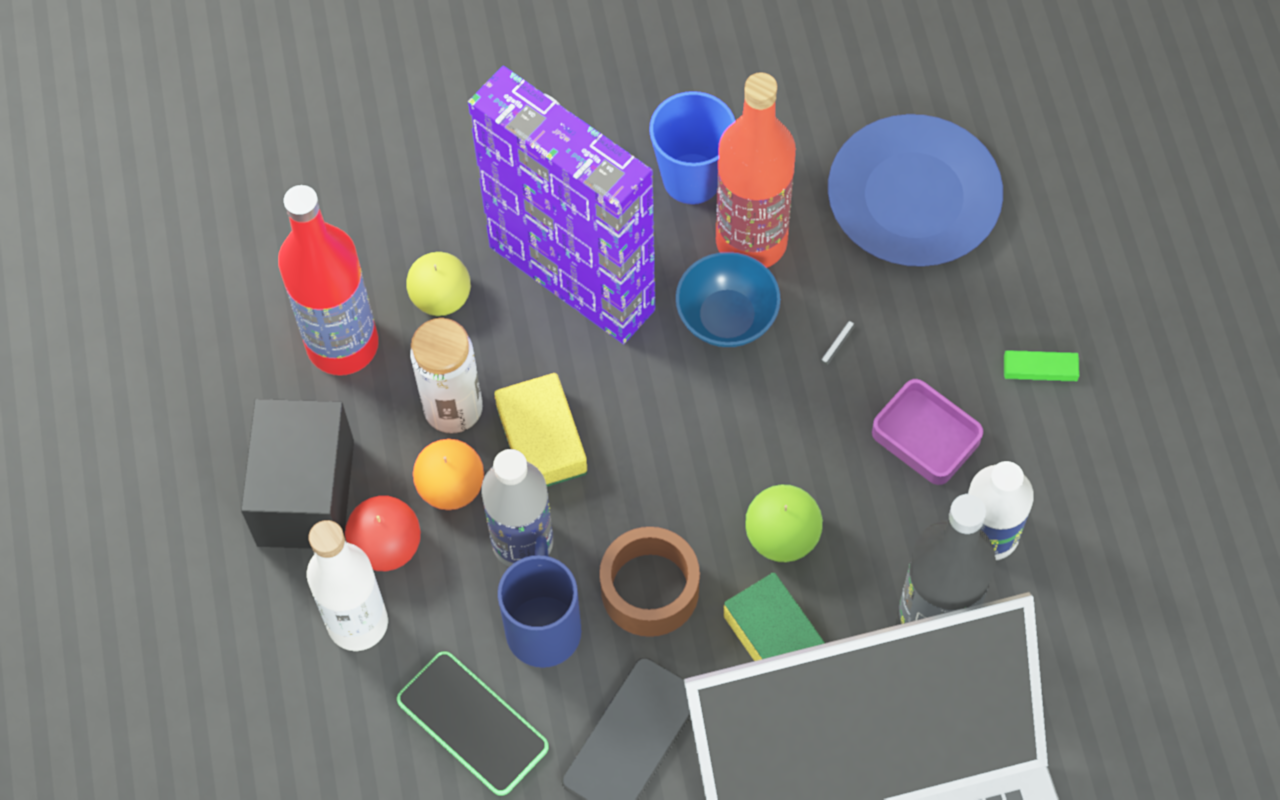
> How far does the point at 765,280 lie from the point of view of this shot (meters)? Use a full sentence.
Along the camera's viewing axis, the point at 765,280 is 2.46 m out.
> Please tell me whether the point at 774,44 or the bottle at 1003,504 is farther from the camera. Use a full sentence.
Measured from the camera, the farther of the point at 774,44 and the bottle at 1003,504 is the point at 774,44.
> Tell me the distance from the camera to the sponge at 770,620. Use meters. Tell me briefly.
The sponge at 770,620 sits 2.29 m from the camera.
